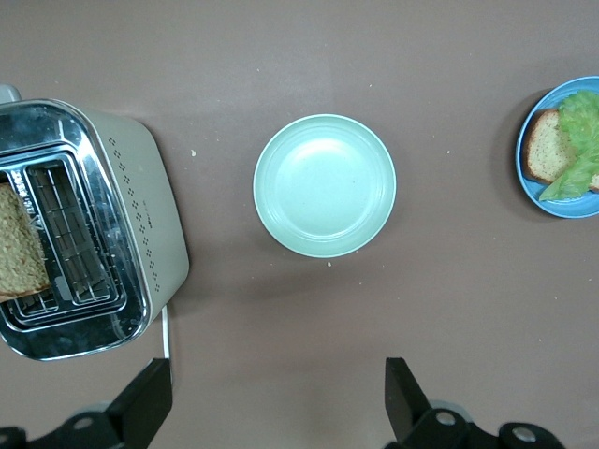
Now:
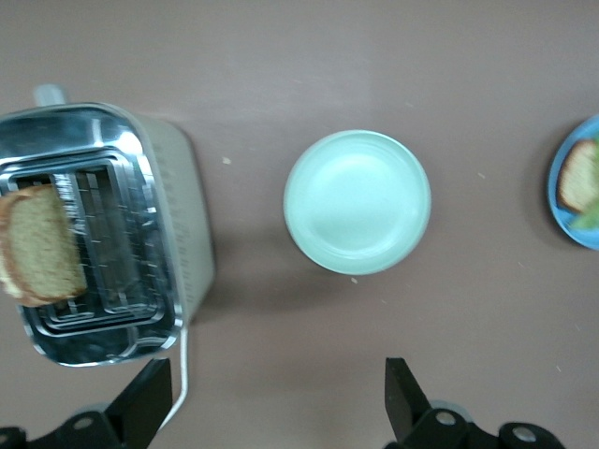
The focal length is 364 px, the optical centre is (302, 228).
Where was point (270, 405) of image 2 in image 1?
[256, 392]
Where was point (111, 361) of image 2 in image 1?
[82, 353]
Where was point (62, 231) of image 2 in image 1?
[22, 228]
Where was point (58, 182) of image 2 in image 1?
[15, 180]
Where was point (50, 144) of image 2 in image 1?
[2, 142]
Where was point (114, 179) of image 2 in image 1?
[72, 173]
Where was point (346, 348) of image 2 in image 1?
[327, 331]
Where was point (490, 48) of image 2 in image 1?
[448, 24]
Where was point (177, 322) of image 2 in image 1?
[145, 311]
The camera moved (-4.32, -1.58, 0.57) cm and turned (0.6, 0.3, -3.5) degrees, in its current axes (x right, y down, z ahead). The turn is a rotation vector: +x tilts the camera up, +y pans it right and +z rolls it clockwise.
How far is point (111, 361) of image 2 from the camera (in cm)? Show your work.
In image 1: (82, 353)
Lens distortion: small
With the camera's turn undone = (82, 353) rotated by (-0.6, -0.3, 3.5) degrees = (71, 344)
Disparity in x = 71 − 111 = -40 px
Pixels from centre = 71 − 302 = -231 px
Depth = (focal length × move right − pixels from centre × move ahead) / disparity = (364 × (-4.32) − (-231) × 0.57) / (-40) = (-1572.48 − (-131.67)) / (-40) = -1440.81 / (-40) = 36.0 cm
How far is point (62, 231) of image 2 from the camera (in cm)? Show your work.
In image 1: (22, 228)
Lens distortion: small
With the camera's turn undone = (22, 228) rotated by (-0.6, -0.3, 3.5) degrees = (19, 215)
Disparity in x = 19 − 62 = -43 px
Pixels from centre = 19 − 302 = -283 px
Depth = (focal length × move right − pixels from centre × move ahead) / disparity = (364 × (-4.32) − (-283) × 0.57) / (-43) = (-1572.48 − (-161.31)) / (-43) = -1411.17 / (-43) = 32.8 cm
